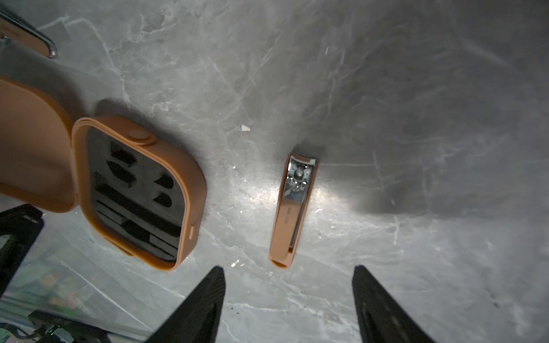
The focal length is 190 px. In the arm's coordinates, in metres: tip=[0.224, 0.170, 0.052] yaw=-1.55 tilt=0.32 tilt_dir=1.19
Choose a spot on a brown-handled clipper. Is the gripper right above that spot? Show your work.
Brown-handled clipper: pixel (296, 186)
Spot straight below the gripper: (298, 225)
Error right in the image ≈ -0.002 m
Error up in the image ≈ 0.026 m
Image right, in the arm's axes = (cos(yaw), sin(yaw)) = (cos(-1.55), sin(-1.55)) = (0.021, -1.000)
Image up, in the arm's axes = (-sin(yaw), cos(yaw)) = (1.000, 0.021)
Move = error right × image right + error up × image up = -0.002 × (0.021, -1.000) + 0.026 × (1.000, 0.021) = (0.026, 0.003) m
Goal = tip + move = (0.224, 0.170) + (0.026, 0.003) = (0.250, 0.173) m
Distance to move = √(0.026² + 0.003²) = 0.026 m
Lined up (within 0.02 m)? 0.026 ≥ 0.02, so no
